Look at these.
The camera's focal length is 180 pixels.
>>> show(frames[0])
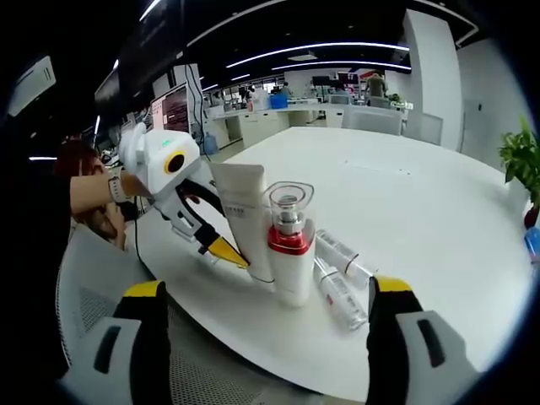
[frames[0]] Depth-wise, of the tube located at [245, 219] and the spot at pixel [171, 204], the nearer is the tube located at [245, 219].
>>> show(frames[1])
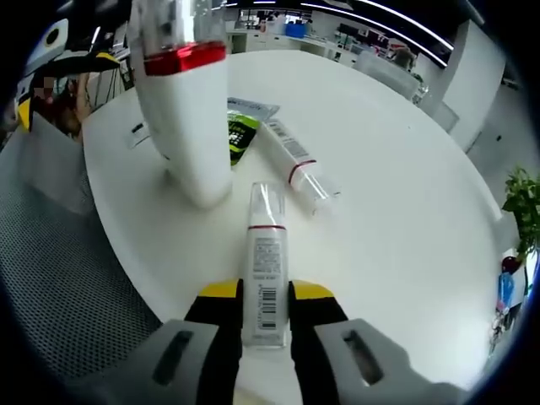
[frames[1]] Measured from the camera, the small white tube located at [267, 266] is 4.0 inches away.
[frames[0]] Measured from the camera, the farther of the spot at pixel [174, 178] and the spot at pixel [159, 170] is the spot at pixel [174, 178].
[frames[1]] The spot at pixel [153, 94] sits 2.6 inches from the camera.
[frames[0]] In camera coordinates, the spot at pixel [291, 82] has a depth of 191.1 inches.
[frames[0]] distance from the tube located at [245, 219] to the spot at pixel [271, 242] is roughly 1.3 inches
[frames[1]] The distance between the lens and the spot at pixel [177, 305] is 4.1 inches.
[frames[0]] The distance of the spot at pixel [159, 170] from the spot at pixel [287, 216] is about 5.2 inches.
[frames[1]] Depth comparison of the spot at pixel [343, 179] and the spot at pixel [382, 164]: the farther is the spot at pixel [382, 164].
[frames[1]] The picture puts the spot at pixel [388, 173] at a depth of 8.4 inches.
